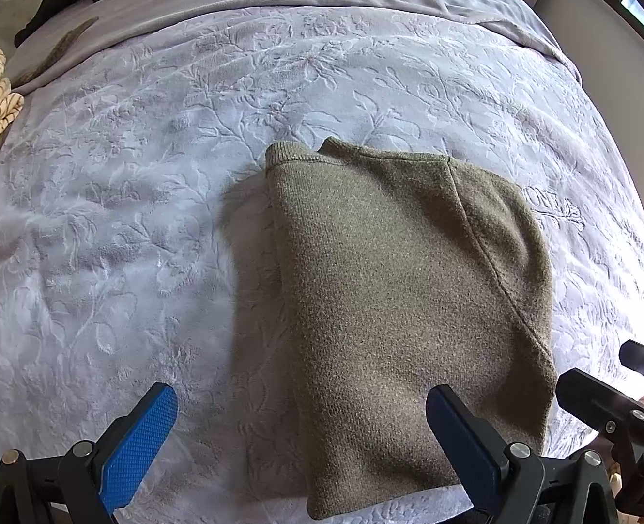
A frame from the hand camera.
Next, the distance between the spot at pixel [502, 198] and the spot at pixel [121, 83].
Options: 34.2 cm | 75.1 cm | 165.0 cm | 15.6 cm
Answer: 75.1 cm
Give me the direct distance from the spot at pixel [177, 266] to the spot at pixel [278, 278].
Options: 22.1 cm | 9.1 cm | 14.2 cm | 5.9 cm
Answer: 14.2 cm
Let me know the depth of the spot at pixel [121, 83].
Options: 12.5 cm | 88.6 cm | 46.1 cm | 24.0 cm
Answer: 46.1 cm
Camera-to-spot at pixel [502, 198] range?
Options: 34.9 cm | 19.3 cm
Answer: 34.9 cm
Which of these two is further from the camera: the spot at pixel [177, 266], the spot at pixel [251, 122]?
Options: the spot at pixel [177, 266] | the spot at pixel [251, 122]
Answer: the spot at pixel [251, 122]
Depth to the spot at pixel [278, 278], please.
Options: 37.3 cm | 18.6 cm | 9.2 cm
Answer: 37.3 cm
